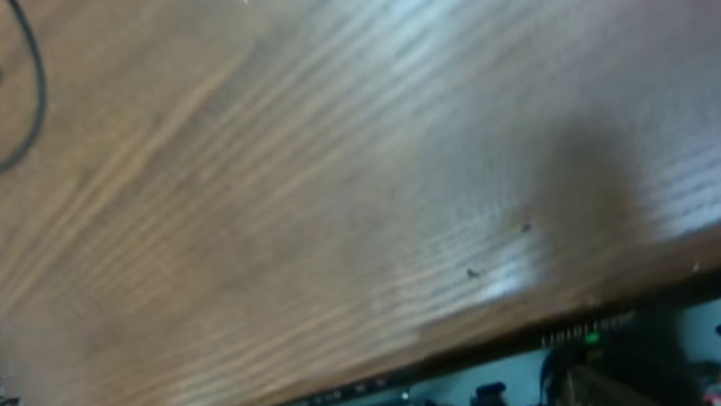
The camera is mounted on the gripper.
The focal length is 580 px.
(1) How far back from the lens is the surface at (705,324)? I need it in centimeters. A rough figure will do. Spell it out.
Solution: Twenty-eight centimetres
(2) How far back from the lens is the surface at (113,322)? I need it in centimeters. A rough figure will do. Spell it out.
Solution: Forty-two centimetres
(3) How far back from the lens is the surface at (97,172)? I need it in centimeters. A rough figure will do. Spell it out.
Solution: Thirty-six centimetres
